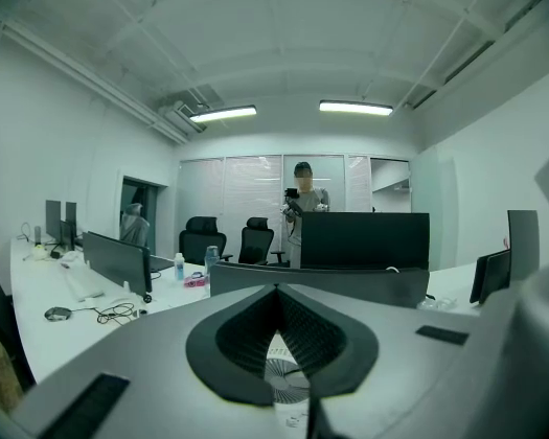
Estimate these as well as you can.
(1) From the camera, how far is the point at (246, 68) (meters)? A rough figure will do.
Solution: approximately 1.80 m
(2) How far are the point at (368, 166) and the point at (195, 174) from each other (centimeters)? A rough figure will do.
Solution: approximately 346 cm
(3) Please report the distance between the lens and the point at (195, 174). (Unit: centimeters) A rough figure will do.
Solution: approximately 303 cm
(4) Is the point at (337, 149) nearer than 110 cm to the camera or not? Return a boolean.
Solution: false
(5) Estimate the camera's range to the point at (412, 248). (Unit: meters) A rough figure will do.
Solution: approximately 0.58 m
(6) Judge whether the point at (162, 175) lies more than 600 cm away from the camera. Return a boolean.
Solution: false
